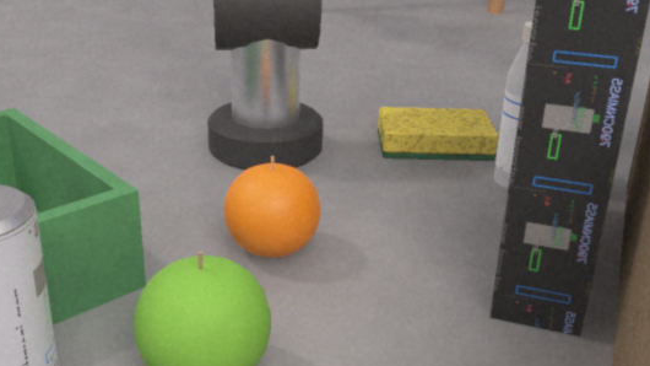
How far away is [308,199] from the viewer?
0.543 metres

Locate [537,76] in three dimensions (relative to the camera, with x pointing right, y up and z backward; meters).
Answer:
(0.121, 0.060, -0.433)

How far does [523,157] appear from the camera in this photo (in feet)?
1.493

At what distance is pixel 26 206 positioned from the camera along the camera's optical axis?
347 millimetres

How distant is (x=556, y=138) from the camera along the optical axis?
0.444 metres

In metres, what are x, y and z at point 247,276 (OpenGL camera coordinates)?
(-0.044, -0.053, -0.425)

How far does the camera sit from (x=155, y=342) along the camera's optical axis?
0.401 m

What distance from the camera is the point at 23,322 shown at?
0.354 m

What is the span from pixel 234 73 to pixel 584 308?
14.65 inches

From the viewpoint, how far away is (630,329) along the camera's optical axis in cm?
39.3

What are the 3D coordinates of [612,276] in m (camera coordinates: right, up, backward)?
(0.208, -0.068, -0.559)

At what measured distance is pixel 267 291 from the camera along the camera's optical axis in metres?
0.526

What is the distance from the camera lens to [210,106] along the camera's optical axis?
854mm
